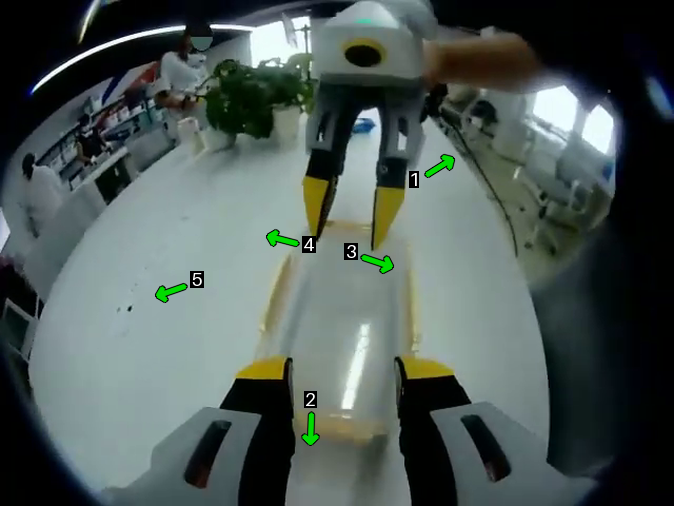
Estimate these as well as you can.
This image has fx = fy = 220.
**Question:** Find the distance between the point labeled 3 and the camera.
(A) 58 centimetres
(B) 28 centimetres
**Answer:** (B) 28 centimetres

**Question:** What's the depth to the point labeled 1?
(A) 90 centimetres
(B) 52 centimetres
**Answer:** (B) 52 centimetres

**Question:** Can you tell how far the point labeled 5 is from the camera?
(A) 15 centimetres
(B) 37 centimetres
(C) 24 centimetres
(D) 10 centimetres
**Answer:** (C) 24 centimetres

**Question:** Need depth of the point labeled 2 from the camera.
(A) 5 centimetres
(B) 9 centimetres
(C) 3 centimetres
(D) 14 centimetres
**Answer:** (D) 14 centimetres

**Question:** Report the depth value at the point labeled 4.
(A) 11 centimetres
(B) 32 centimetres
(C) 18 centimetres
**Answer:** (B) 32 centimetres

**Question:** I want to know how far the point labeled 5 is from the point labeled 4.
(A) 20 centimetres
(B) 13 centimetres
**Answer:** (A) 20 centimetres

